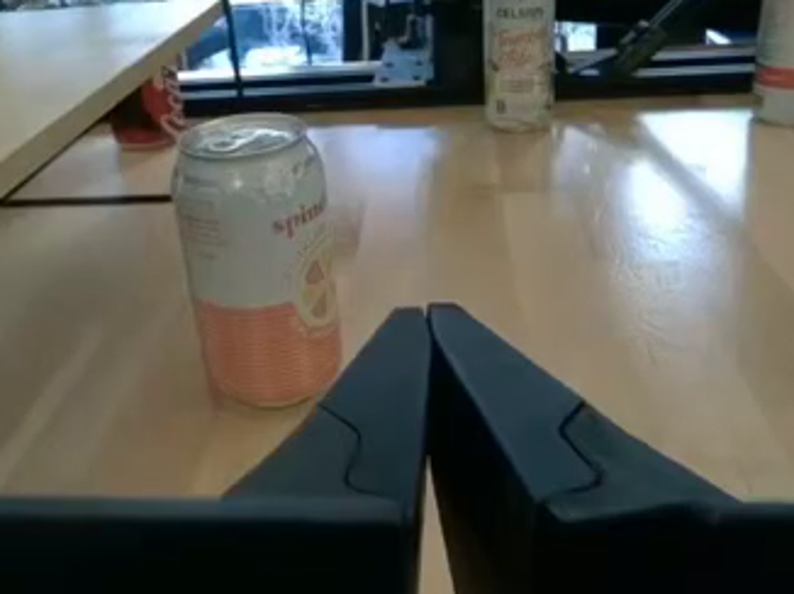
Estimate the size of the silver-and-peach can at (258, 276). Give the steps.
Actual size ≈ 12.9 cm
Endpoints: (241, 115), (273, 408)
Size in the image = √((273 - 241)² + (408 - 115)²) = 295 px
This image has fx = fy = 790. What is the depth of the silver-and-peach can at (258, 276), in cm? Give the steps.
Distance = focal length · actual size / size in the image = 790 · 12.9 / 295 = 34.5 cm
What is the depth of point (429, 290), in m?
0.442
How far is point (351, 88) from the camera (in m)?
0.751
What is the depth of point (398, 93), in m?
0.743
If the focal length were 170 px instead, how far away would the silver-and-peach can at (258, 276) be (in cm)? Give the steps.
Distance = focal length · actual size / size in the image = 170 · 12.9 / 295 = 7.4 cm
